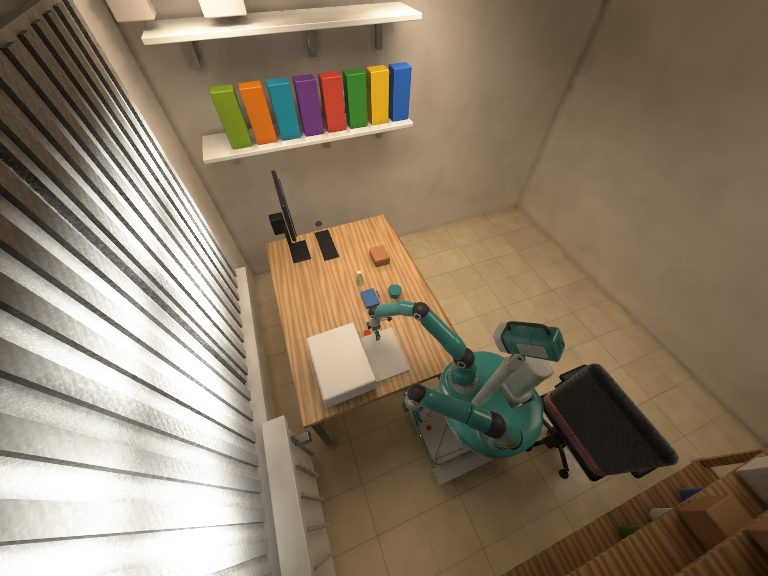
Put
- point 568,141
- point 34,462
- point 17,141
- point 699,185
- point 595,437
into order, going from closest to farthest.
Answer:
point 34,462 < point 17,141 < point 595,437 < point 699,185 < point 568,141

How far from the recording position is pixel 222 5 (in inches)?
56.05

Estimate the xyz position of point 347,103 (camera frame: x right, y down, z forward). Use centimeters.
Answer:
(-24.5, -123.9, 199.8)

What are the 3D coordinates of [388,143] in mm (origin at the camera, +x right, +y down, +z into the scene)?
(40, -1269, 2612)

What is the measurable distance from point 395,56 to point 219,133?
53.42 inches

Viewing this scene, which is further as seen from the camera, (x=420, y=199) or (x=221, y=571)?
(x=420, y=199)

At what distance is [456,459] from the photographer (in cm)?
204.2

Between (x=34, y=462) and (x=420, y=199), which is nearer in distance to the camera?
(x=34, y=462)

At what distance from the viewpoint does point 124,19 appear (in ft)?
4.523

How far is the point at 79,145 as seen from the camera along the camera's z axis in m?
0.825

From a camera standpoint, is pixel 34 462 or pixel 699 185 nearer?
pixel 34 462

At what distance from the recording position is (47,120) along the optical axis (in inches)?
27.91

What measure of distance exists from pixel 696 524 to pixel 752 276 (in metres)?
1.692

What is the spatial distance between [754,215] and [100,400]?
3373 millimetres

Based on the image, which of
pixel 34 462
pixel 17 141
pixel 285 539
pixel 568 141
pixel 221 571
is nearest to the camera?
pixel 34 462

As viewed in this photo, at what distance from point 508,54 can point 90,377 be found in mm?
3185

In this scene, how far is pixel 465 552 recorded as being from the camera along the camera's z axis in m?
1.869

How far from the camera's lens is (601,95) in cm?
260.3

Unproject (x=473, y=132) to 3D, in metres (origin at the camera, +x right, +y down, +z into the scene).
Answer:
(0.857, -1.488, 2.847)

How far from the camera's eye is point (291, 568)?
1221 millimetres

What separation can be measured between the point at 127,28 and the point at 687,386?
4594 mm

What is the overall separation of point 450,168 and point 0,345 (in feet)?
10.495

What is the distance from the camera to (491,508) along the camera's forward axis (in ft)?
6.575
